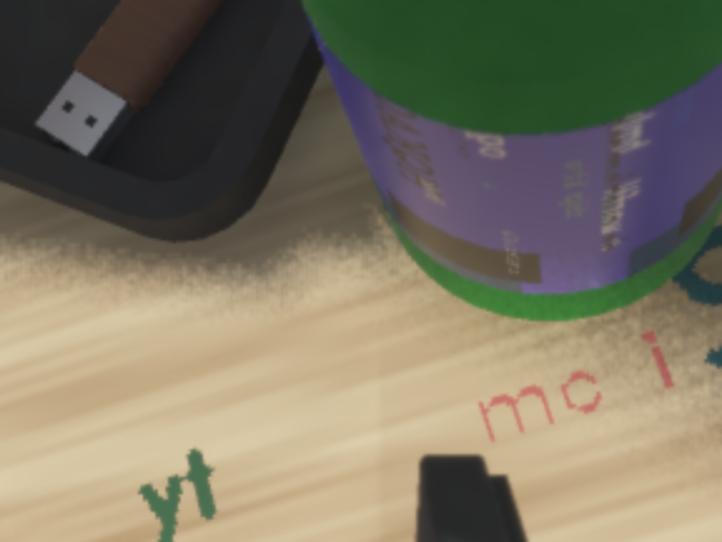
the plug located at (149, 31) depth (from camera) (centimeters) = 22.0
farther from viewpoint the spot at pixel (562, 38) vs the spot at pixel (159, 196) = spot at pixel (159, 196)
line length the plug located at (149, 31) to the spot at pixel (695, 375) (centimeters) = 10.5
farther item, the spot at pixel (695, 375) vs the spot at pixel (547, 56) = spot at pixel (695, 375)
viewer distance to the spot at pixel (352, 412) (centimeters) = 20.5
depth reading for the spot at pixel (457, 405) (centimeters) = 20.3
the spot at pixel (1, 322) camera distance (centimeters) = 22.0
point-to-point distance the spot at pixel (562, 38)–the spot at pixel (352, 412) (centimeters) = 9.5
